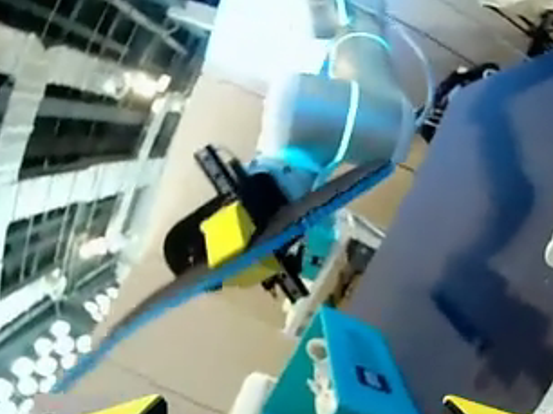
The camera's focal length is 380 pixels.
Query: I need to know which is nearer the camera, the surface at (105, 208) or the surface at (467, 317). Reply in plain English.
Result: Comparing the surface at (105, 208) and the surface at (467, 317), the smaller distance from the camera belongs to the surface at (467, 317).
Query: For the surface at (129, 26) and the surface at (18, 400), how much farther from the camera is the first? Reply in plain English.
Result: The surface at (129, 26) sits deeper in the scene than the surface at (18, 400), by 1.27 metres.
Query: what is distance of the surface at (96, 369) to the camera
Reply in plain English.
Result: The distance from the camera to the surface at (96, 369) comes out to 2.13 metres.
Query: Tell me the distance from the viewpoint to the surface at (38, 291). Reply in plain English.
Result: The camera sees the surface at (38, 291) at a depth of 5.86 metres.
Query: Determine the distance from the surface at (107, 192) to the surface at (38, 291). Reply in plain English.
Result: The distance from the surface at (107, 192) to the surface at (38, 291) is 2.34 metres.
